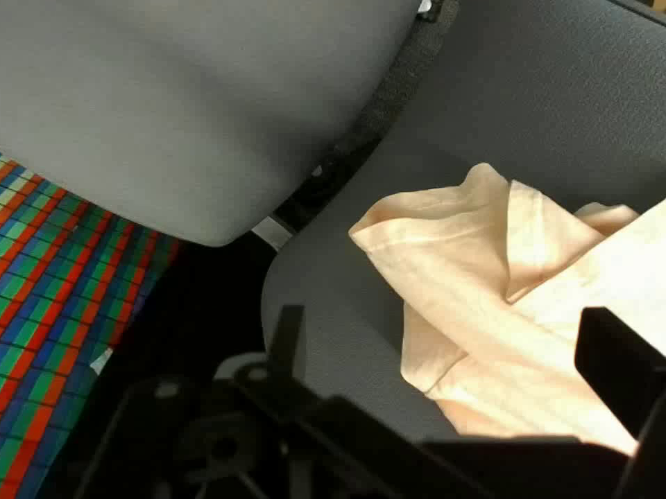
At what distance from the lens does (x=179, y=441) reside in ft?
0.316

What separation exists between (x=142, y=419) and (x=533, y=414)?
0.291 metres

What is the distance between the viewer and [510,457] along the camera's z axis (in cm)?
9.2

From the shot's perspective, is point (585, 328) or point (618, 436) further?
point (618, 436)

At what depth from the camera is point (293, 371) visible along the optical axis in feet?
0.418

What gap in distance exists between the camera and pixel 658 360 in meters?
0.124

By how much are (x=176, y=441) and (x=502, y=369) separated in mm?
269

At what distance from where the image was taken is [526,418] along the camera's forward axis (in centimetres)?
33.0

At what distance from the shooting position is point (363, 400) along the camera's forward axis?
1.455 ft

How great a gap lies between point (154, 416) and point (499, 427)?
300 mm

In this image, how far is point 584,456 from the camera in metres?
0.090

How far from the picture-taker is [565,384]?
309mm

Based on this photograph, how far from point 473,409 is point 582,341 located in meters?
0.209

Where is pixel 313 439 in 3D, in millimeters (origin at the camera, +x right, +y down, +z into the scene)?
(-3, 33, 87)

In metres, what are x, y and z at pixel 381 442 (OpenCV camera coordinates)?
(0.008, 0.033, 0.086)

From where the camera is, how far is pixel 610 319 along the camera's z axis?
0.144 meters

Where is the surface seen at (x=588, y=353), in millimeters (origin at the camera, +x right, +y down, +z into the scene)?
(77, 31, 151)

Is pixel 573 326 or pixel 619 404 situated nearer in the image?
pixel 619 404

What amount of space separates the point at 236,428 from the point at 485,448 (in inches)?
2.08
